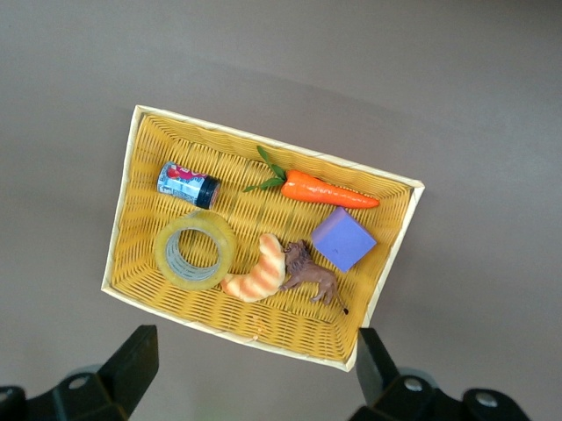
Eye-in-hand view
If I push the tape from its left side, will it move toward the centre or away from the centre of the photo?
Answer: Toward the centre
To reach the tape from the image centre, should the gripper move away from or towards the image's left edge?
Answer: Towards
